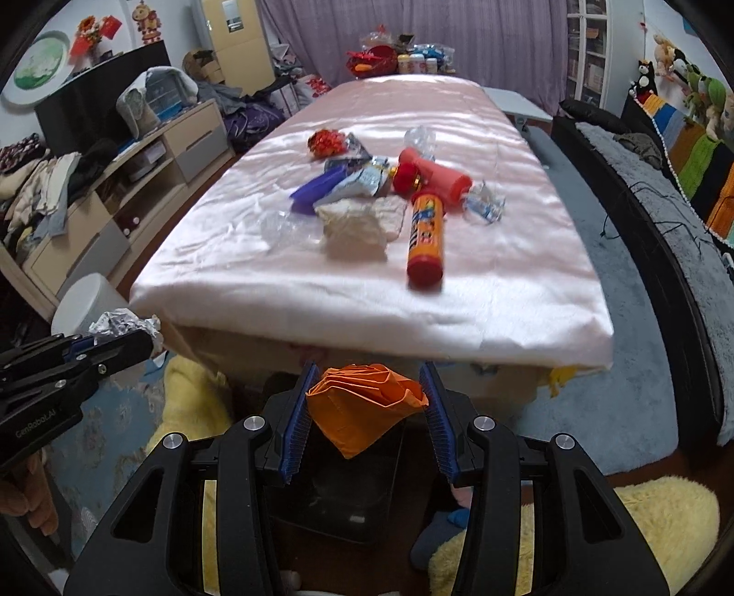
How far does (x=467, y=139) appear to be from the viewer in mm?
384

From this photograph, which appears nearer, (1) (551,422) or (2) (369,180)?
(2) (369,180)

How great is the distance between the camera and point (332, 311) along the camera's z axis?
21.8 centimetres

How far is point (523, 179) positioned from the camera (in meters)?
0.299

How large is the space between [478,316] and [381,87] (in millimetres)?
881

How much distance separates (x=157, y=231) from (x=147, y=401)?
1.021 m

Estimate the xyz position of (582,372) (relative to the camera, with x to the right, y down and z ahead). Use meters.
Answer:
(0.179, 0.058, 0.178)

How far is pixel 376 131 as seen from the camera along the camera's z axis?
43.1cm

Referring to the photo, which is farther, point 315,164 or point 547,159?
point 547,159

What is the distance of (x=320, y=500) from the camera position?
407mm

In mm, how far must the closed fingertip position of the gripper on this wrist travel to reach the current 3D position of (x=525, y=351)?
122

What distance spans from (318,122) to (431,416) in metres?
0.630

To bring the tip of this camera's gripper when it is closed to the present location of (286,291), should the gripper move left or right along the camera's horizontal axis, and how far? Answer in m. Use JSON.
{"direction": "left", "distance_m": 0.068}

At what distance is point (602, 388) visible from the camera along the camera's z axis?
0.459 metres

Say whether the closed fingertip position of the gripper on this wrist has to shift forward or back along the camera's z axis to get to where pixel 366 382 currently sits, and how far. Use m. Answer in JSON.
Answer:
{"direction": "back", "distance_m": 0.030}

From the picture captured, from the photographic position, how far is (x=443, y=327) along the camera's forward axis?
0.645 ft

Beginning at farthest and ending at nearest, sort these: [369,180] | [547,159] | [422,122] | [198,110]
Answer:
[198,110]
[547,159]
[422,122]
[369,180]

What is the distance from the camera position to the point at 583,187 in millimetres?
928

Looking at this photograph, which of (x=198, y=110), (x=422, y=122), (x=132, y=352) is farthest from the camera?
(x=198, y=110)

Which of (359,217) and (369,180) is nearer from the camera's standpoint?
(359,217)

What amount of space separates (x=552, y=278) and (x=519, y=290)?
0.037 m

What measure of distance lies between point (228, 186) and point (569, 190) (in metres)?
1.252

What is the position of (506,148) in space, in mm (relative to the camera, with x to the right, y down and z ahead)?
(221, -242, 357)

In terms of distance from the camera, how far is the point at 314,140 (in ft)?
1.218

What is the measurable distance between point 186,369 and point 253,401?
170 millimetres

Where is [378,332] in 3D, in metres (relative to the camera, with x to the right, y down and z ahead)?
(0.009, 0.022, 0.209)

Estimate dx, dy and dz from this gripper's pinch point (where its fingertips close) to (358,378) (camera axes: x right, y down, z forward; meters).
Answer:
(-0.004, -0.008, -0.028)
